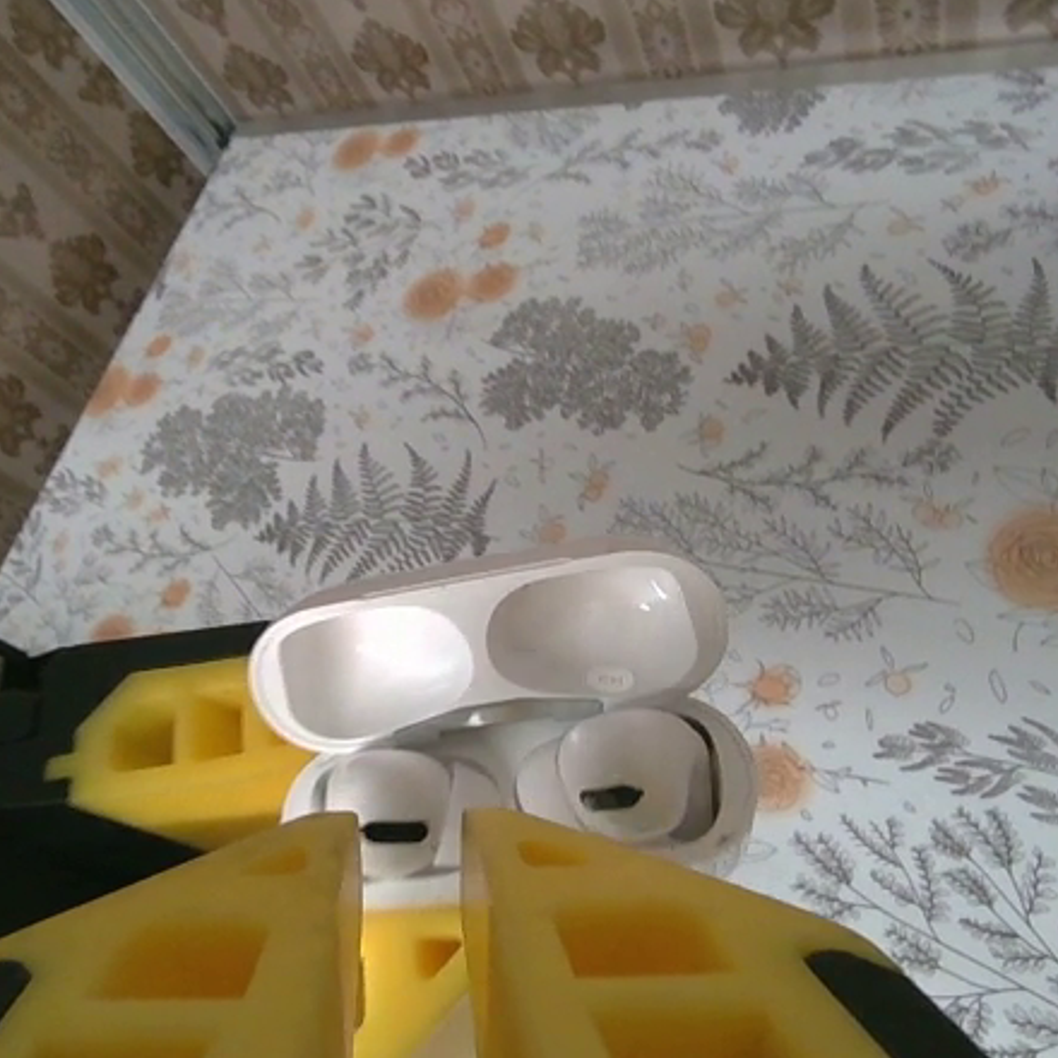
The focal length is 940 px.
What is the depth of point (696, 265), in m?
0.52
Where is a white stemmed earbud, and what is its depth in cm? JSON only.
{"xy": [395, 789], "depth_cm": 11.2}
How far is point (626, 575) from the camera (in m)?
0.11
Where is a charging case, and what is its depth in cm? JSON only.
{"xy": [470, 662], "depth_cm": 11.7}
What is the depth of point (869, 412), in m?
0.44
